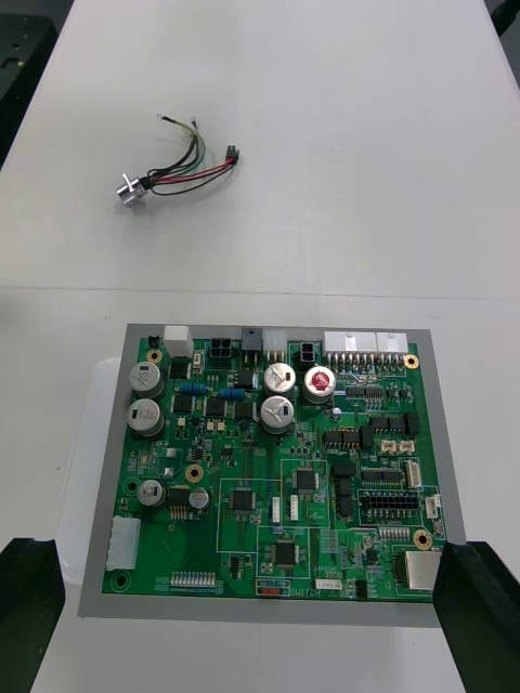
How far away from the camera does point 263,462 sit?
0.768ft

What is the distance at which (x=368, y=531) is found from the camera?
21.8 centimetres

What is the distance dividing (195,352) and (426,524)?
0.159 metres

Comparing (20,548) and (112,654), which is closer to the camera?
(20,548)

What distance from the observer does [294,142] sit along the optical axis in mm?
574

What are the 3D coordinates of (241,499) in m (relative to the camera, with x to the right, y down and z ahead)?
(-0.007, 0.080, 0.224)

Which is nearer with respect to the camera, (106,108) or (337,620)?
(337,620)

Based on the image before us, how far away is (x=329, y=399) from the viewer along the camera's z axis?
0.808 feet

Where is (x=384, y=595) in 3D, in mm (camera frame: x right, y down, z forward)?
(63, 121, 206)

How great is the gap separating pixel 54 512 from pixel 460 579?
0.345m

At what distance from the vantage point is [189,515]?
22.2cm

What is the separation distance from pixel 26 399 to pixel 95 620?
0.658ft

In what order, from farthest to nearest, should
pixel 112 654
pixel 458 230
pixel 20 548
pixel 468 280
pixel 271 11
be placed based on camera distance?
pixel 271 11, pixel 458 230, pixel 468 280, pixel 112 654, pixel 20 548

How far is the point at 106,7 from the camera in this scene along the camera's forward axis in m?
0.748

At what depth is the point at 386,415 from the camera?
244mm

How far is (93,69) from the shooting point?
25.96 inches

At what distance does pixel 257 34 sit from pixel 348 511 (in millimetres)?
779

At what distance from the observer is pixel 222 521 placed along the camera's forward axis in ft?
0.725

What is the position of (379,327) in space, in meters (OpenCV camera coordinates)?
(0.128, -0.021, 0.433)

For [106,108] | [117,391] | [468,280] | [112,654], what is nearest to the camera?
[117,391]

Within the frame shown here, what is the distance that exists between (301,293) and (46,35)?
196.8 cm

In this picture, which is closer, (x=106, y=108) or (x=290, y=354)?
(x=290, y=354)

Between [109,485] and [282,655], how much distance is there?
0.199 meters
